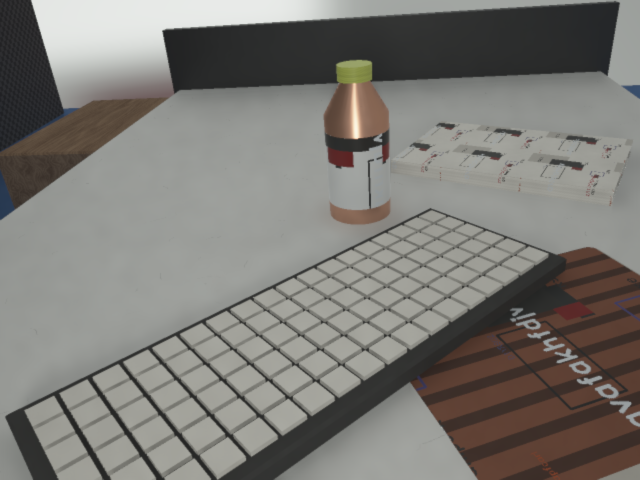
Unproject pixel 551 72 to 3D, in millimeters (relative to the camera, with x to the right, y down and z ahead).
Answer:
(395, -286, 957)

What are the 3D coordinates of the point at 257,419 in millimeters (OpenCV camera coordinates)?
(-32, 93, 291)

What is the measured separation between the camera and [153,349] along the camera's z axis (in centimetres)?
34.9

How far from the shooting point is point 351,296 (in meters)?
0.38

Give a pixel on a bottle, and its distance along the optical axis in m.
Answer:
[357, 147], 0.480 m

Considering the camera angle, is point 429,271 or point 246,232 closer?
point 429,271

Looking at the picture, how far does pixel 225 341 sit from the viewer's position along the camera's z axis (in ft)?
1.16

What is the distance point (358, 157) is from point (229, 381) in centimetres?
24.0

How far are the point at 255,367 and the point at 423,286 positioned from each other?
0.438 ft

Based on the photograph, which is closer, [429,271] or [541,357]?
[541,357]

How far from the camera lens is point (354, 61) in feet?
1.59

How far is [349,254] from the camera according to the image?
433 millimetres

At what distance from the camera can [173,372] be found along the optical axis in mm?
332

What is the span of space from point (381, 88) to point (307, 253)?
0.56 m

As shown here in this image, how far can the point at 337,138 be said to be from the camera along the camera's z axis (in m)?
0.48

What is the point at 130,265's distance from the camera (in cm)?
47.9

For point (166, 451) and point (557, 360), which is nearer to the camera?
point (166, 451)

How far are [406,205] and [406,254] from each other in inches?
4.89
